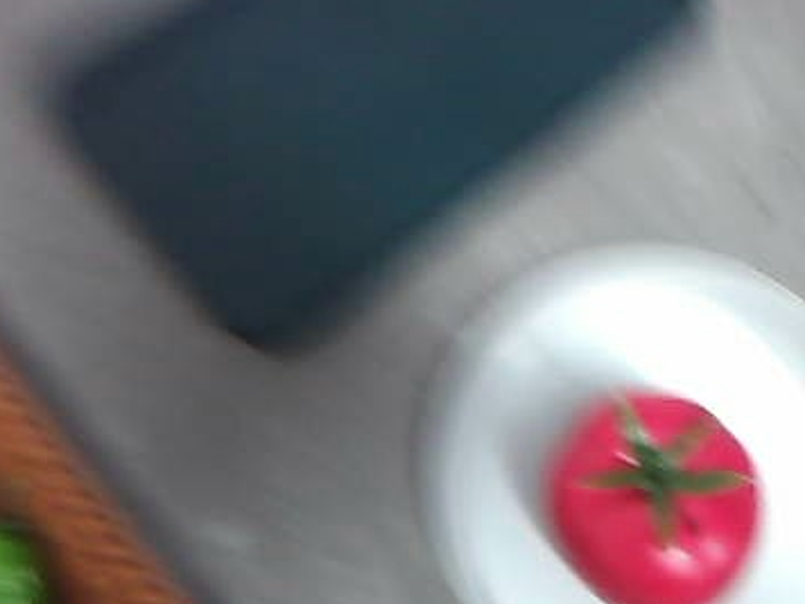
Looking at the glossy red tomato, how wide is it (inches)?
About 3.1 in

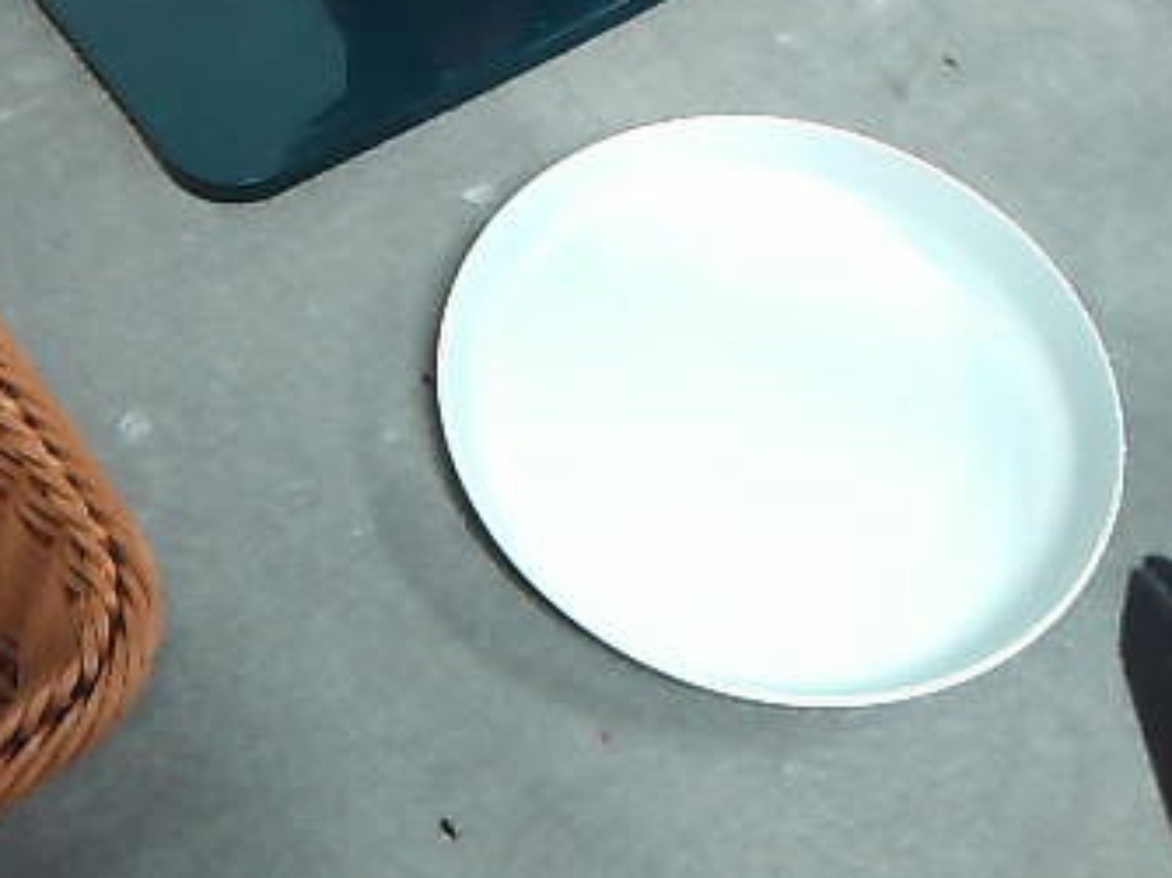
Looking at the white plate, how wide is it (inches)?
About 7.3 in

